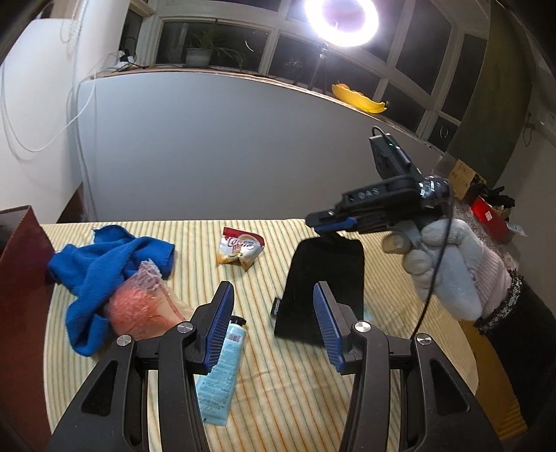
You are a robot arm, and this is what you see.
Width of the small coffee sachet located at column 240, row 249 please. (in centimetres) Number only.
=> 5.6
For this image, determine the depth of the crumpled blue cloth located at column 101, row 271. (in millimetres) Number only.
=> 146
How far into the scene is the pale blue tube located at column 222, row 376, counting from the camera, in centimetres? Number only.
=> 15.6
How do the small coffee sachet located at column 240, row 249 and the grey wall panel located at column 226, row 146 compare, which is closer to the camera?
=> small coffee sachet
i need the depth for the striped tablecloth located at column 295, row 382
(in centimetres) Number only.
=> 17.3
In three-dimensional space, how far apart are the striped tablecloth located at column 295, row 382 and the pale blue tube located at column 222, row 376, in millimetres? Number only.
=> 72
